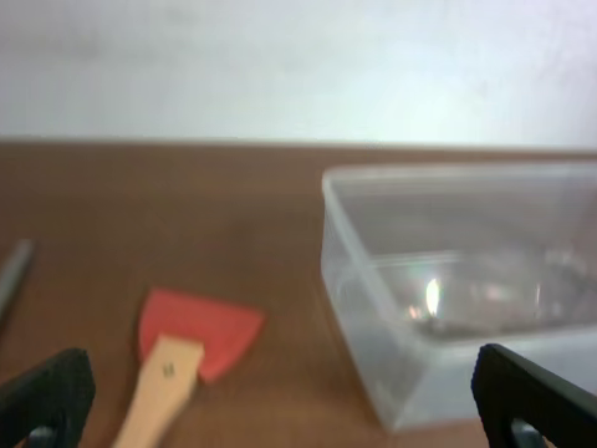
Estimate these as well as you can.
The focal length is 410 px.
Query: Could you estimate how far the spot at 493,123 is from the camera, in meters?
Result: 0.667 meters
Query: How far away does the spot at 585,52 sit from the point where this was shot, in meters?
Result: 0.617 meters
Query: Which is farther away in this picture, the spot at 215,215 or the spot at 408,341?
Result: the spot at 215,215
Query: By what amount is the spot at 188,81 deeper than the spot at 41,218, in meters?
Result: 0.153 meters
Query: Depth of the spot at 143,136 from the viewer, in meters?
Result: 0.599 meters
